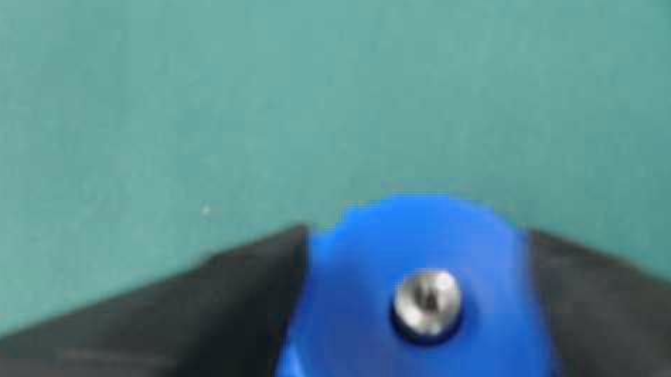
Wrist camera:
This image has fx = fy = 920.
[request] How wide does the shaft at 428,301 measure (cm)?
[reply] 1.3 cm
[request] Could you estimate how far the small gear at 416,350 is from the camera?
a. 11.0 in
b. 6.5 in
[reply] b.
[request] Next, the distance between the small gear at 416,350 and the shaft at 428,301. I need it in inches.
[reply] 0.4 in
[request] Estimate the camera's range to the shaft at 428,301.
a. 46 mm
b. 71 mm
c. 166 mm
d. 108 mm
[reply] c.
